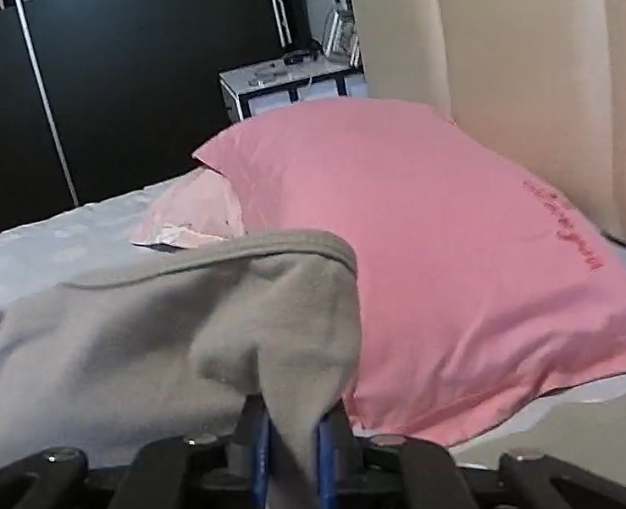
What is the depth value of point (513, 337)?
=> 54.8 cm
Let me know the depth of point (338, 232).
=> 65.8 cm
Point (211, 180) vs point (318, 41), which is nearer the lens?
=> point (211, 180)
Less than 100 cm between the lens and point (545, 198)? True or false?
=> true
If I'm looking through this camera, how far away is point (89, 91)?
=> 213.7 cm
